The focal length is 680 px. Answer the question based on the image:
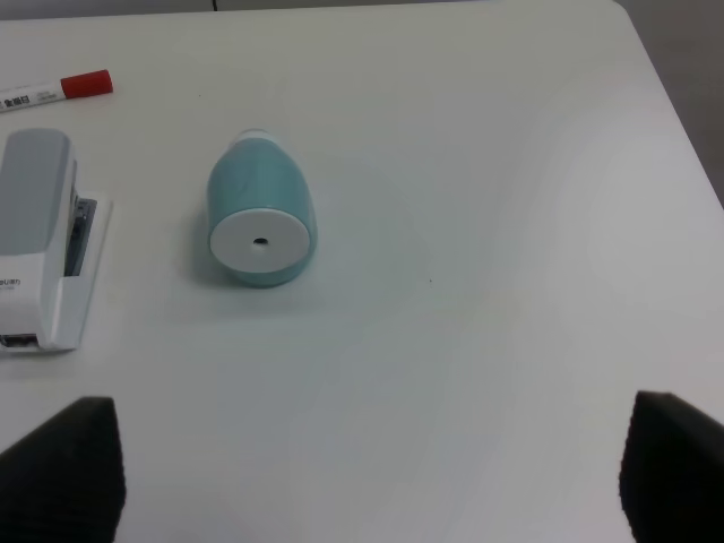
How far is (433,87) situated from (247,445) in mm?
346

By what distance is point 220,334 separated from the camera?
1.437 ft

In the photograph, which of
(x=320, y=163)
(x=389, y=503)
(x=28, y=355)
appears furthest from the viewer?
(x=320, y=163)

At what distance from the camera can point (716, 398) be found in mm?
404

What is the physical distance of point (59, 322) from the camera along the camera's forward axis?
410 millimetres

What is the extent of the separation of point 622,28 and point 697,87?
0.850ft

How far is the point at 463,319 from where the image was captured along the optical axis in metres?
0.442

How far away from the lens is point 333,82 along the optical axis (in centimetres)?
59.2

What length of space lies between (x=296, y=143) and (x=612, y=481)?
33.5cm

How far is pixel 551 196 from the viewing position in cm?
50.6

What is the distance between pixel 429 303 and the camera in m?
0.450

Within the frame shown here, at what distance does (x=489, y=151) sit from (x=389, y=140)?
7.9 centimetres

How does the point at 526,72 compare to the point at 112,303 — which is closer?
the point at 112,303

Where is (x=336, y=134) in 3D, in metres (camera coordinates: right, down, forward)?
(-0.018, -0.115, 0.552)

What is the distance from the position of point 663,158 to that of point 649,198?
0.153ft

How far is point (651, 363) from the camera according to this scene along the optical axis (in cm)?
42.0

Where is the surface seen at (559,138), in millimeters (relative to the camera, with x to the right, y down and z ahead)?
(159, -109, 544)

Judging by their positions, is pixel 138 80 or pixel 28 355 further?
pixel 138 80

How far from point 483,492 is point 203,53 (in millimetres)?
453

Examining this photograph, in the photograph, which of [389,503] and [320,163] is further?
[320,163]

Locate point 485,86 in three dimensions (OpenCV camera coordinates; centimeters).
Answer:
(10.8, -16.2, 58.4)

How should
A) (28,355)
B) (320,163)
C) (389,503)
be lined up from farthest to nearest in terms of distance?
(320,163)
(28,355)
(389,503)

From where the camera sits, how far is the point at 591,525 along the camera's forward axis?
0.361 metres
